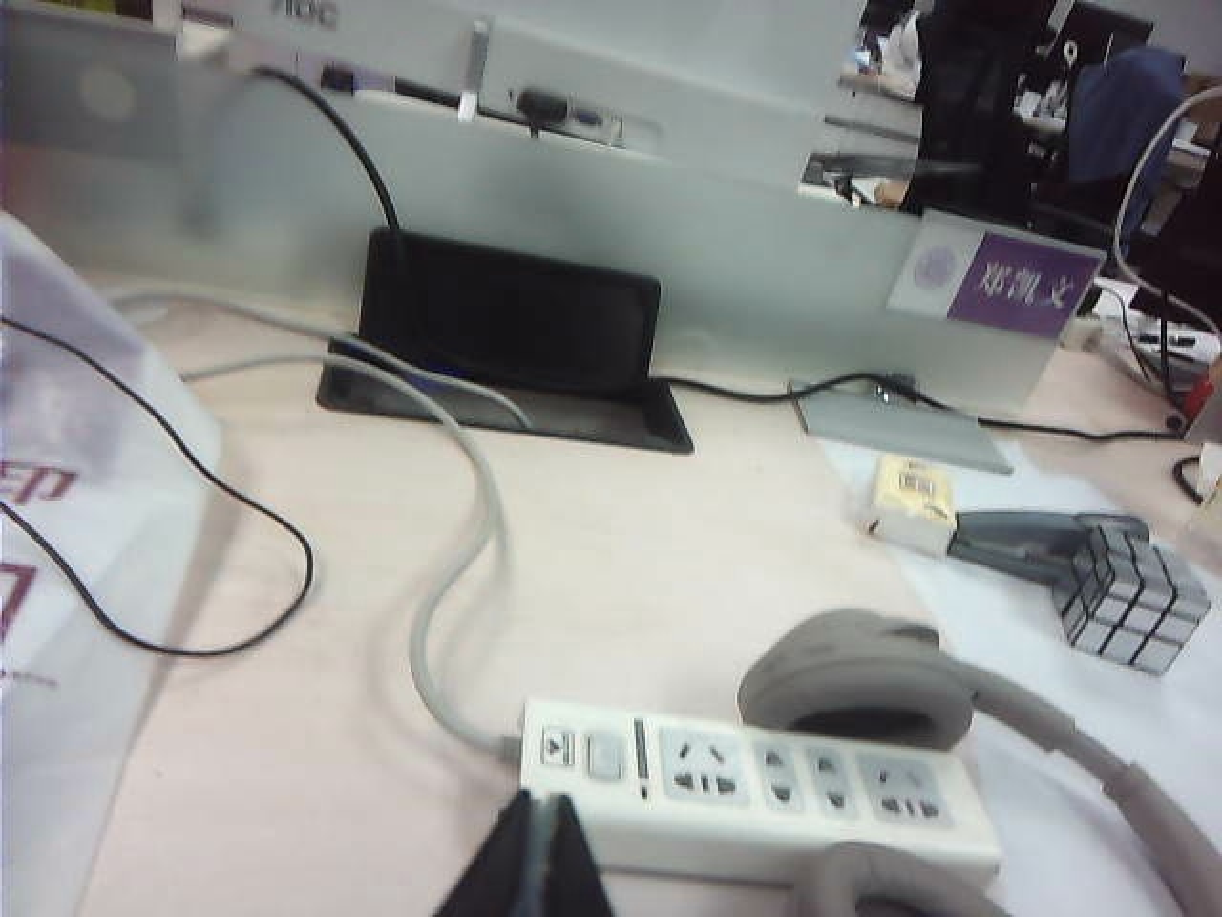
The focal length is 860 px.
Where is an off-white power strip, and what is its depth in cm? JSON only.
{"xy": [680, 797], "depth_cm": 32.8}
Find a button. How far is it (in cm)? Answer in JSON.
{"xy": [604, 746], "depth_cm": 34.0}
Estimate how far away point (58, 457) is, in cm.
41.2
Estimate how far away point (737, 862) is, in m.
0.331
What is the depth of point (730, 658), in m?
0.453
